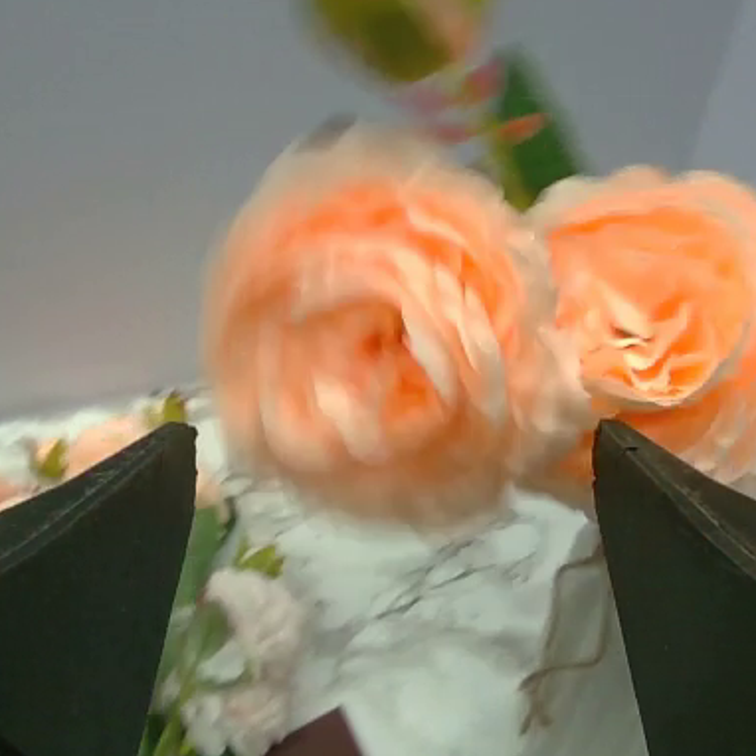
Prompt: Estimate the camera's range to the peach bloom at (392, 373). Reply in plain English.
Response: 16.8 centimetres or so.

